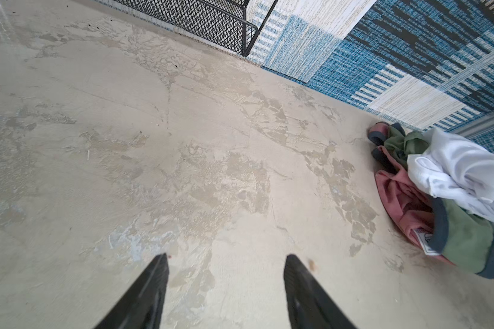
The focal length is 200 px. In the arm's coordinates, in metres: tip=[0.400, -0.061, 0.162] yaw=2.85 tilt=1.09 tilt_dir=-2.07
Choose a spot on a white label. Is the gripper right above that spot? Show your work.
White label: pixel (424, 237)
Going straight down, the gripper lands at: (172, 283)
Offset right in the image ≈ 0.414 m
Offset up in the image ≈ 0.066 m
Image right, in the arm's axes = (cos(yaw), sin(yaw)) = (cos(2.85), sin(2.85)) = (-0.958, 0.287)
Image up, in the arm's axes = (-sin(yaw), cos(yaw)) = (-0.287, -0.958)
Move = offset right × image right + offset up × image up = 0.414 × (-0.958, 0.287) + 0.066 × (-0.287, -0.958) = (-0.416, 0.056) m
Goal = tip + move = (0.400, -0.061) + (-0.416, 0.056) = (-0.016, -0.005) m
Length of the move = √((-0.416)² + 0.056²) = 0.420 m
Lined up (within 0.02 m)? 0.420 ≥ 0.02, so no
